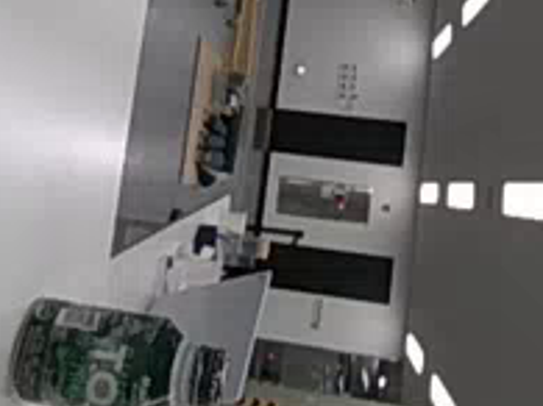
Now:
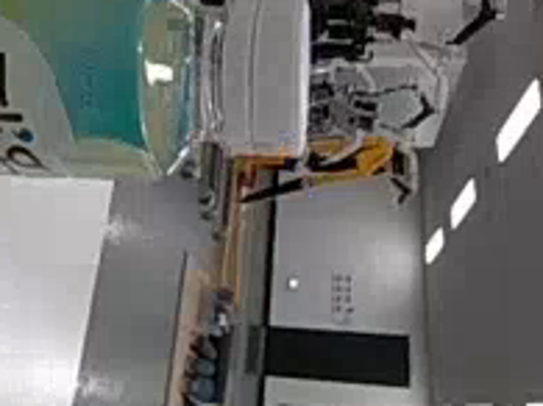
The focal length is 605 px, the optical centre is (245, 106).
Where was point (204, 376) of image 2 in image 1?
[216, 149]
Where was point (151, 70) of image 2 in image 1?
out of view
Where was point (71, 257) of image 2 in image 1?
[120, 28]
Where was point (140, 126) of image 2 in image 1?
out of view
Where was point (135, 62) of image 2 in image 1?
out of view
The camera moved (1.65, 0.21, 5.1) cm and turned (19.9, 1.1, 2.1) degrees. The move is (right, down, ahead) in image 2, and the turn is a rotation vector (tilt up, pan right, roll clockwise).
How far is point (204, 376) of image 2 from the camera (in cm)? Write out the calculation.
Same point in image 1: (216, 149)
Lens distortion: small
Without the rotation = (216, 149) rotated by (-19.9, -1.1, -2.1) degrees = (207, 376)
Parallax in x = 207 - 204 = 3 px, too small to triangulate
Depth ≈ 383.3 cm
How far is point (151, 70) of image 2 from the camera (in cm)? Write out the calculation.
Same point in image 1: out of view, so can't triangulate
Depth ≈ 13.8 cm
